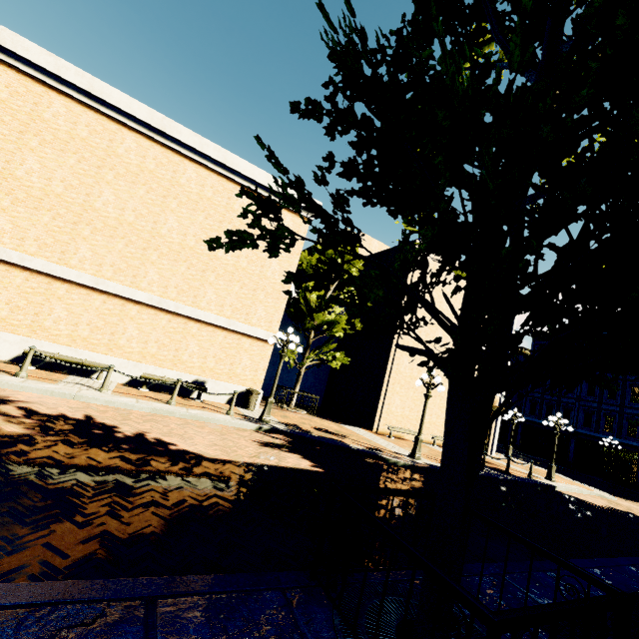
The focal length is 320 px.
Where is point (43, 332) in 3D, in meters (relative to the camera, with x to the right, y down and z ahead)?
(-9.53, 0.47, 11.03)

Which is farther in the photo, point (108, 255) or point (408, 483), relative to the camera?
point (108, 255)

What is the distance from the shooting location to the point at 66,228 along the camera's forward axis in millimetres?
11406

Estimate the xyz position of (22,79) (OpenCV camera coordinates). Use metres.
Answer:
(-10.18, -8.23, 10.95)

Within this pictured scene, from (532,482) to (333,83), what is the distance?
1823 centimetres

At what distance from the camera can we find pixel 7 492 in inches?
153

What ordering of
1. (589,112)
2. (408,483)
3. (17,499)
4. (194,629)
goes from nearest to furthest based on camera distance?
(589,112) < (194,629) < (17,499) < (408,483)

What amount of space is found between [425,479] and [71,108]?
1794 centimetres

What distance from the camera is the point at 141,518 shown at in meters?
4.10

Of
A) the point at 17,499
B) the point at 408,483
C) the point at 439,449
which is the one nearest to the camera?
the point at 17,499

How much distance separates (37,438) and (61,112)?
11936 mm

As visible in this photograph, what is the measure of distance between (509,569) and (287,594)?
410 centimetres

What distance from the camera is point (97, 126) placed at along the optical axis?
11914 mm

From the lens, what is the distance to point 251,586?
3193 mm

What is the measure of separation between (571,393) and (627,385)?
175 inches

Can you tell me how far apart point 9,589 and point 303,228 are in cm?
1495

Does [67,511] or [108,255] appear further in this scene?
[108,255]

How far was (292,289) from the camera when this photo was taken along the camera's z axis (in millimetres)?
22391

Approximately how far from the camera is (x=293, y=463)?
27.0 ft

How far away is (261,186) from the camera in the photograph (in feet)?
48.3

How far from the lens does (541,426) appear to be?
111 feet

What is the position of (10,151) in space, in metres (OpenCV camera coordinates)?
(-10.40, -5.66, 10.76)

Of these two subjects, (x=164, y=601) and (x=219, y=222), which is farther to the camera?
(x=219, y=222)
